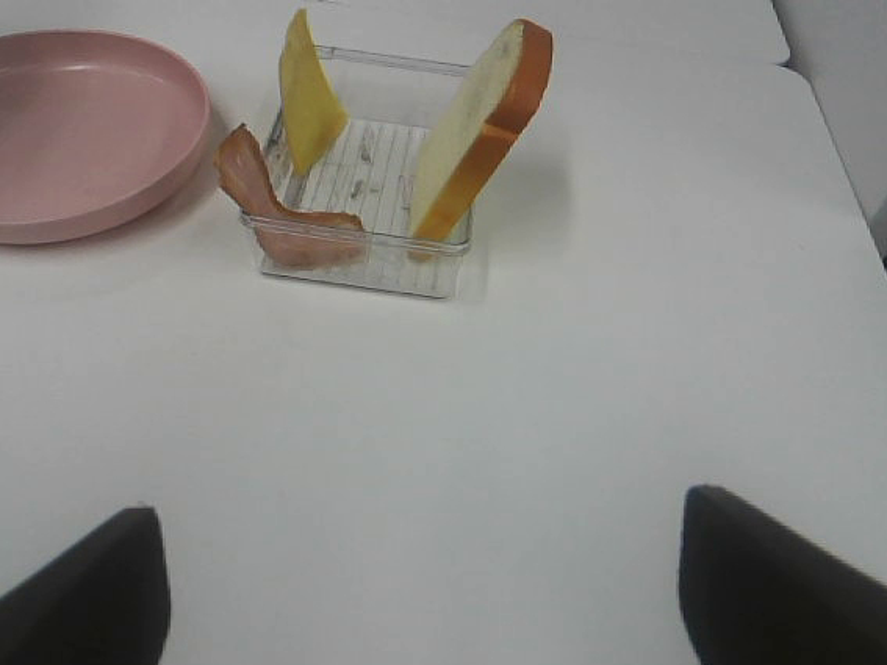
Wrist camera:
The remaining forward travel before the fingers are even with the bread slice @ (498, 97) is 0.335 m.
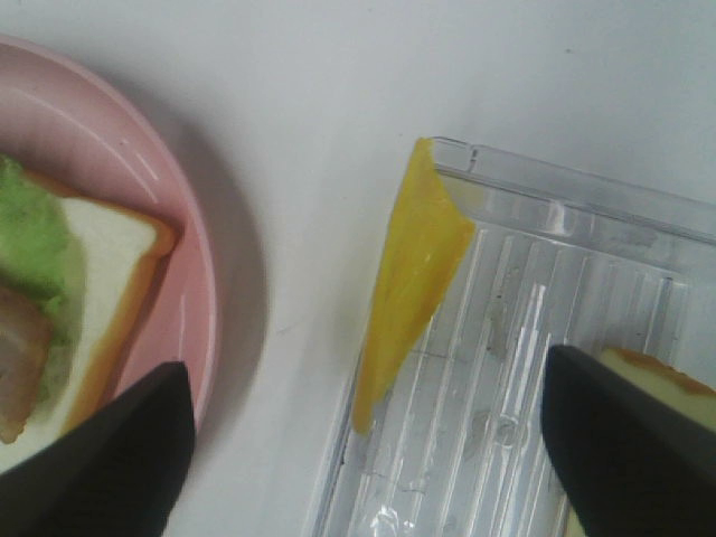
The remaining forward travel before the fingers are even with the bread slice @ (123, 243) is 0.092 m.
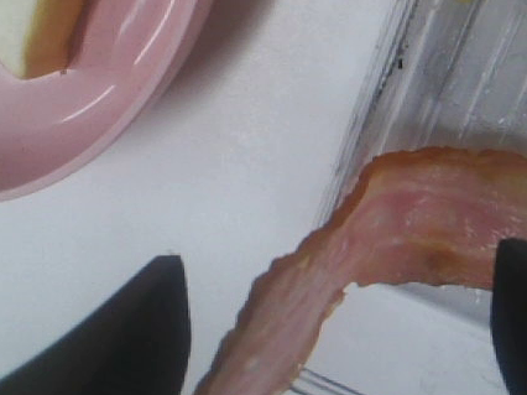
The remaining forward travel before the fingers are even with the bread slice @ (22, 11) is 0.074 m.
